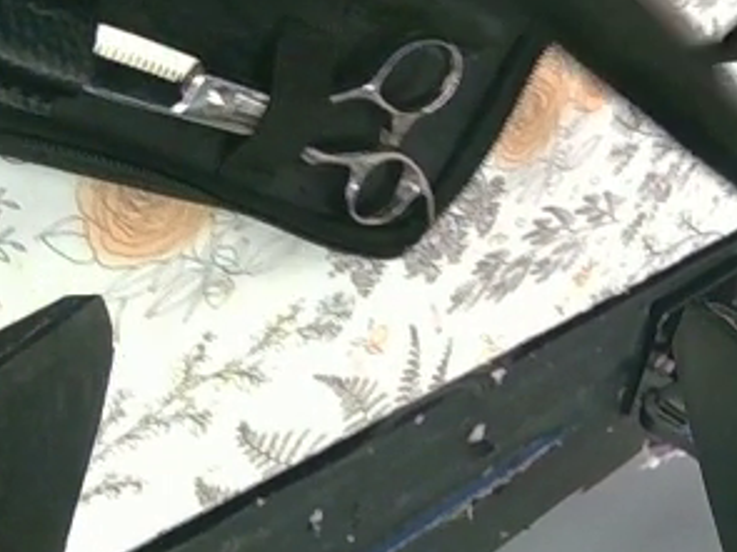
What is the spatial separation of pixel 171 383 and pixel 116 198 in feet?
0.202

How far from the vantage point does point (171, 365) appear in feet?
0.849

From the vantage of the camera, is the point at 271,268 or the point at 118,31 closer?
the point at 118,31

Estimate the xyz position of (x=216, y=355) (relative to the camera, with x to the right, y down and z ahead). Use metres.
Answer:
(-0.041, 0.021, 0.271)

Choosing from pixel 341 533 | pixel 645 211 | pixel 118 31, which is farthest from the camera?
pixel 645 211

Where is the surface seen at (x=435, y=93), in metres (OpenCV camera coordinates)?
(0.019, -0.051, 0.268)

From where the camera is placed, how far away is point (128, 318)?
241mm

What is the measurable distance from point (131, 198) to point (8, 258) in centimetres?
3.0

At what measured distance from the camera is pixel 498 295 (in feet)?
1.210

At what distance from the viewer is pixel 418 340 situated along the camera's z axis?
343 millimetres

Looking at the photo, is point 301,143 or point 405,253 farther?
point 405,253

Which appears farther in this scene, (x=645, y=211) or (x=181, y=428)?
(x=645, y=211)

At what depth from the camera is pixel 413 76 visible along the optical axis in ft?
0.849

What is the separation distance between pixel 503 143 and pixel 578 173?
5.9 cm

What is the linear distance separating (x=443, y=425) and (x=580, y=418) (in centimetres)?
12.4

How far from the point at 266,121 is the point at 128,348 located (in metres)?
0.068

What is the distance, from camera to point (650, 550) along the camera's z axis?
0.707m

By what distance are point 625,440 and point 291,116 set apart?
386mm

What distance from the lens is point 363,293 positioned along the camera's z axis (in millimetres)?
306

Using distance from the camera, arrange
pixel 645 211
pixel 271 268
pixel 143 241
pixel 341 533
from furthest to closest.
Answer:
pixel 645 211, pixel 341 533, pixel 271 268, pixel 143 241

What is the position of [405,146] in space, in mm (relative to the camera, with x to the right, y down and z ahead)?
(11, -36, 269)

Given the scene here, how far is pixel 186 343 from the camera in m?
0.259

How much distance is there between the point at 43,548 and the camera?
128 millimetres
